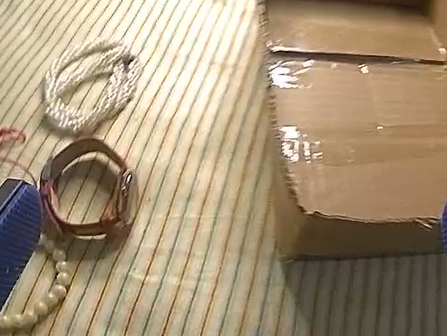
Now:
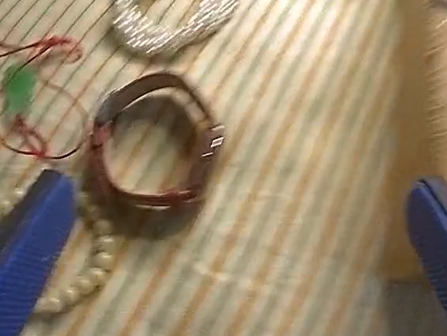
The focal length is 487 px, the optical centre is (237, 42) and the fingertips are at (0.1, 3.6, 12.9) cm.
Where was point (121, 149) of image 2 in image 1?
[65, 199]
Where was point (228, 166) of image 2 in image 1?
[145, 201]
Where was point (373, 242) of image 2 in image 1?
[267, 237]
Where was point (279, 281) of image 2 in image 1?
[198, 276]
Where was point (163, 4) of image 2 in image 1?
[81, 94]
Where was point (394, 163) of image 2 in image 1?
[271, 178]
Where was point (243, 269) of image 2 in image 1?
[168, 271]
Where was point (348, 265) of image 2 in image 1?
[250, 256]
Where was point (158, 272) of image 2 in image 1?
[105, 282]
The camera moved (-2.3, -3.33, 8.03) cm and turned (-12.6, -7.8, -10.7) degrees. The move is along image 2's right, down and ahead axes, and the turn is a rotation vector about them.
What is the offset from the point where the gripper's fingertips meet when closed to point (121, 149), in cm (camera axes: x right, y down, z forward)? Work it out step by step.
Match in image 1: (65, 199)
Lens distortion: too large to triangulate
Estimated depth: about 21.5 cm
Right of the camera: about -5.3 cm
Down from the camera: about 4.9 cm
Offset = (right, down, depth) - fingertips = (-5.3, 4.9, 21.5) - (0.1, 3.6, 12.9) = (-5.4, 1.3, 8.6) cm
Between the fingers? no
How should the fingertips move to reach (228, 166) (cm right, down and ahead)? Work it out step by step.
Match in image 1: (145, 201)
Lens distortion: significant, but it mostly cancels in the depth
With the camera's turn undone = (145, 201) rotated by (12.6, 7.8, 10.7) degrees = (198, 75)
Shift in y = 75 - 166 = -91 px
Pixels from centre = 75 - 42 = 33 px
Depth = (focal length * move down - pixels from centre * move ahead) / shift = (487 * (-3.33) - 33 * 8.03) / (-91) = (-1621.71 - 264.99) / (-91) = -1886.7 / (-91) = 20.7 cm
Right of the camera = (x - centre x) * depth / focal length = (228 - 237) * 20.7 / 487 = -0.4 cm
Down from the camera = (y - centre y) * depth / focal length = (166 - 42) * 20.7 / 487 = 5.3 cm
Offset = (right, down, depth) - fingertips = (-0.4, 5.3, 20.7) - (0.1, 3.6, 12.9) = (-0.5, 1.7, 7.8) cm
Between the fingers? no
